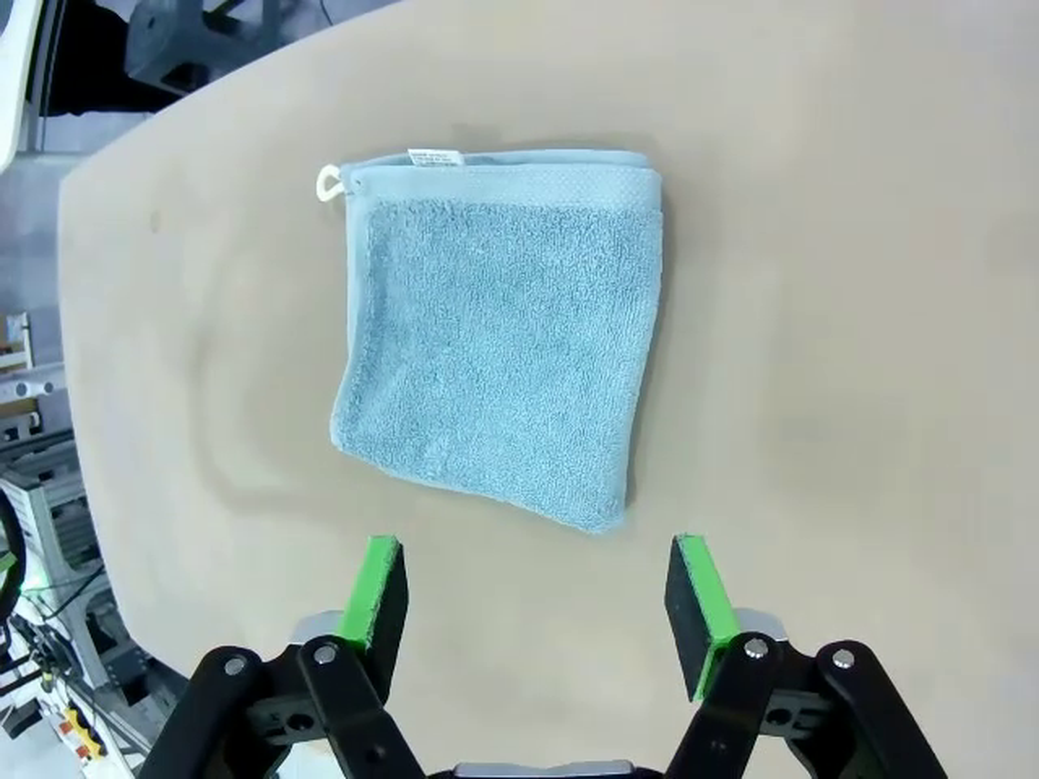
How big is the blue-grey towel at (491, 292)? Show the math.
Physical span: about 18.5 cm
Opposite edges: (491, 153), (491, 497)
Apparent span = 497 - 153 = 344 px
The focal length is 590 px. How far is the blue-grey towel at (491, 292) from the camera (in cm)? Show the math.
Depth = focal length * physical span / apparent span = 590 * 18.5 / 344 = 31.7 cm
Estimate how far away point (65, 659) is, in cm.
108.8
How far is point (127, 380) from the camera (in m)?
0.488
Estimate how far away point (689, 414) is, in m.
0.281
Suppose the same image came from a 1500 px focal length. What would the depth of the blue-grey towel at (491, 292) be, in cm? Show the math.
Depth = focal length * physical span / apparent span = 1500 * 18.5 / 344 = 80.7 cm
